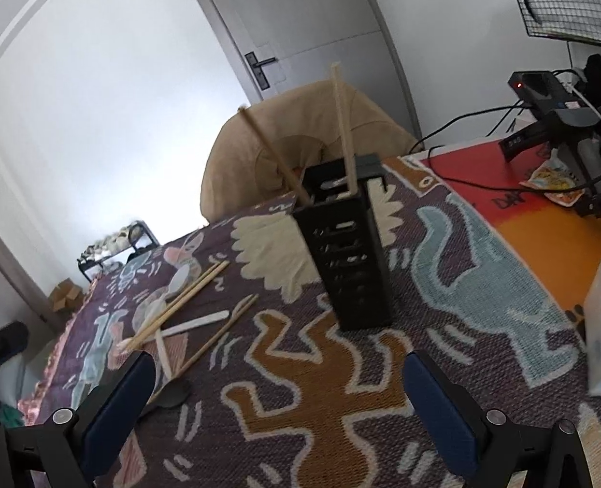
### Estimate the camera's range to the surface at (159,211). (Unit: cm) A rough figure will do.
185 cm

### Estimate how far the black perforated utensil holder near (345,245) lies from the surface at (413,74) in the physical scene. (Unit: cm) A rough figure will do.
157 cm

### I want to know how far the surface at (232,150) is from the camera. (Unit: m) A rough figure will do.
0.73 m

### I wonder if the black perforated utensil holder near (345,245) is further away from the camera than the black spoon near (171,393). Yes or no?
No

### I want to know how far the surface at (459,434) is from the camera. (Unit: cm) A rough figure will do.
6 cm

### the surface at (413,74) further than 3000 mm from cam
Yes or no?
No

